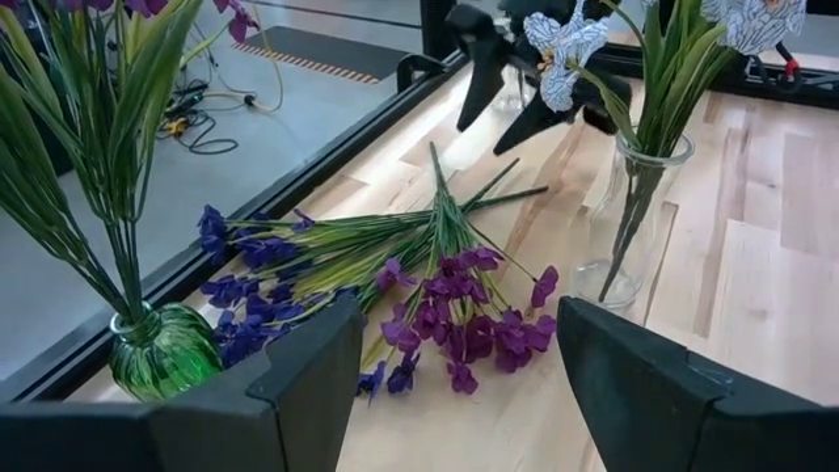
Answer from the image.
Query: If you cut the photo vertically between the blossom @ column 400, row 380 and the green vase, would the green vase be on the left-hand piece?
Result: yes
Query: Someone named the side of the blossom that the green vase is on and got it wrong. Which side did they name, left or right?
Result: right
